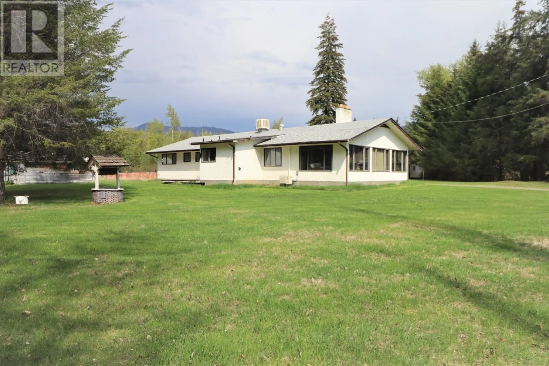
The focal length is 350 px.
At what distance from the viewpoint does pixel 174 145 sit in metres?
30.1

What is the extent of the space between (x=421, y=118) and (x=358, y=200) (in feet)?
106

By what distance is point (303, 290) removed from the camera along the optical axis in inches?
153

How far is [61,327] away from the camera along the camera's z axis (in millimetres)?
3049

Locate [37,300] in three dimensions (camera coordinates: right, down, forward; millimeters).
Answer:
(-2429, 1199, 3607)

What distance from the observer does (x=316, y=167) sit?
2075 cm

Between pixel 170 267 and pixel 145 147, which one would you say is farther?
pixel 145 147

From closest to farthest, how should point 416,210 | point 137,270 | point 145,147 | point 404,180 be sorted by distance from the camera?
1. point 137,270
2. point 416,210
3. point 404,180
4. point 145,147

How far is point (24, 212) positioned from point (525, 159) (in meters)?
31.9

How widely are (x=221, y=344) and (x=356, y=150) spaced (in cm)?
1850

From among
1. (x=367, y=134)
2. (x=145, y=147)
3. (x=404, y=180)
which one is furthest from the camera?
(x=145, y=147)

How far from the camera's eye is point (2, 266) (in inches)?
181

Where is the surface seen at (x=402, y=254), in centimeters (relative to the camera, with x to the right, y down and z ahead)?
(191, 106, 526)

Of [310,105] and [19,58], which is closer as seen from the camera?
[19,58]

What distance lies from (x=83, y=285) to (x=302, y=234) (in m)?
3.83

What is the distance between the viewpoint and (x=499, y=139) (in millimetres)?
30922

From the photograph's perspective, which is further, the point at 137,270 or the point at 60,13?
the point at 60,13

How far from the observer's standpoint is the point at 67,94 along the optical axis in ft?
37.6

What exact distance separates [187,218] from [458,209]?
7722mm

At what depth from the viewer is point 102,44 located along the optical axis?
1307 centimetres

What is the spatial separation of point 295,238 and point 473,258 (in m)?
2.79

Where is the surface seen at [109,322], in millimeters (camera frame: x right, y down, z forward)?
(-1482, 1248, 3164)

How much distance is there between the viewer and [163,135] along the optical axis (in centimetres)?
5412
